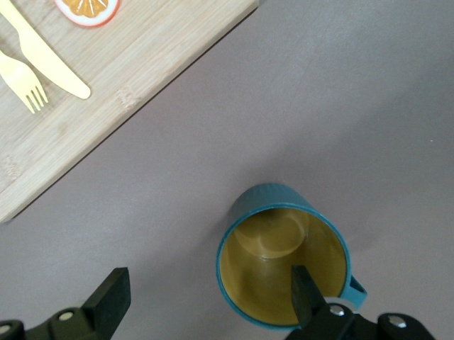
the teal cup near column 284, row 266 side-to-side offset:
Right: 0.061 m
the teal cup near column 284, row 266 depth value:
0.245 m
